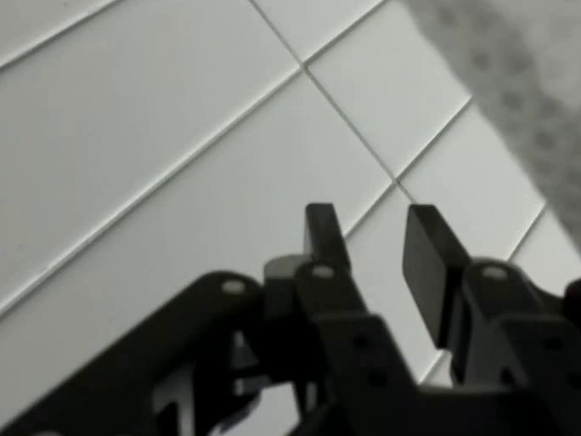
Depth reading at point (445, 291), in meters?
=> 0.143
Depth comparison between point (418, 275) and point (200, 87): which is farther?
=> point (200, 87)
Where along the depth axis is point (168, 187), counting from the camera, in meters?
=> 0.248
Using depth, how far is point (168, 187) from point (200, 87), in meters?
=> 0.047
Say which is nearer to the lens: point (42, 385) or point (295, 121).
=> point (42, 385)
Less than 0.39 metres from the camera: is that where point (20, 360) is?
=> Yes
